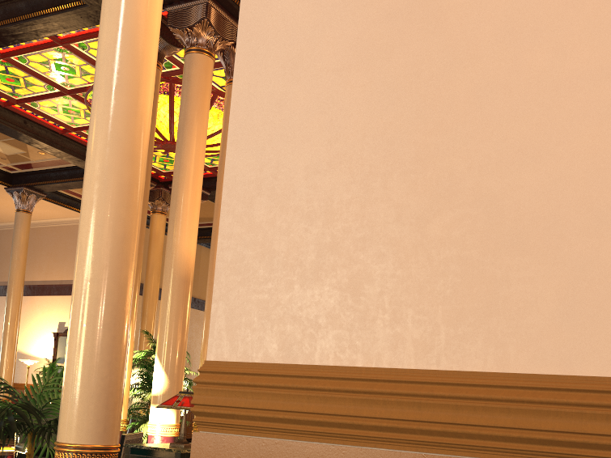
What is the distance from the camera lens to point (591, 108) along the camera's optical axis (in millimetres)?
1637

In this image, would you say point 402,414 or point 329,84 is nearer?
point 402,414

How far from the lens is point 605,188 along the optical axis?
1571mm

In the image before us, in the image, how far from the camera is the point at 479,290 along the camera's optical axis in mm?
1650

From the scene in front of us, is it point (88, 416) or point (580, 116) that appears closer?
point (580, 116)

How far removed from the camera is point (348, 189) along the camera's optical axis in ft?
6.25

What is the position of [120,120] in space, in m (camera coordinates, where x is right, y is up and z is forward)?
(-1.09, 0.61, 4.47)

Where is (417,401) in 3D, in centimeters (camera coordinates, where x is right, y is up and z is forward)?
(27, -41, 162)

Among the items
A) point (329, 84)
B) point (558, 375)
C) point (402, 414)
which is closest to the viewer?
point (558, 375)

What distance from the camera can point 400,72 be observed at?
1917 mm

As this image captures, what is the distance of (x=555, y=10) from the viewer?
1747 mm

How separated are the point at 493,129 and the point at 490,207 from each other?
19cm

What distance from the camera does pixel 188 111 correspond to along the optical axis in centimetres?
895

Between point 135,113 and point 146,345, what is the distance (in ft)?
39.6

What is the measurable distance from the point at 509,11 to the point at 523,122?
0.93ft

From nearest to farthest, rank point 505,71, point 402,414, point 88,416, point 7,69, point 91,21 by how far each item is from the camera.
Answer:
point 402,414 → point 505,71 → point 88,416 → point 91,21 → point 7,69

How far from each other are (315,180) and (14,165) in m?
16.6

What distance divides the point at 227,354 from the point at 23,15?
30.5 ft

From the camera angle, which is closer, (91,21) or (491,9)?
(491,9)

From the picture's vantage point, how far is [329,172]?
6.39ft

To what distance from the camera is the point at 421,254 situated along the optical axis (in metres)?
1.75

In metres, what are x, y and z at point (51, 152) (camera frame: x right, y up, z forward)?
(-5.03, 1.42, 15.02)

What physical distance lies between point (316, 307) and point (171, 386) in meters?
6.69
